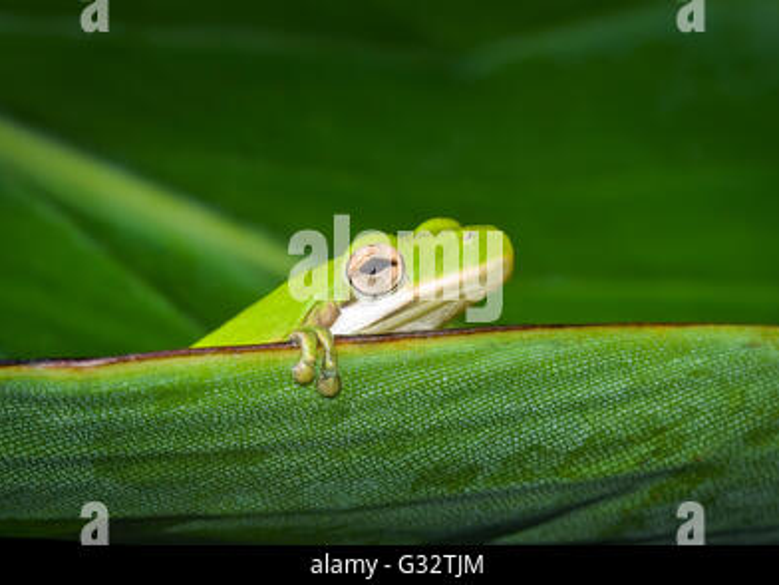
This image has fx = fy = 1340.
Operator: How far into the scene is the green tree frog at 376,293, counting from the camera? (Unit: mm)
Robot: Roughly 121 mm.
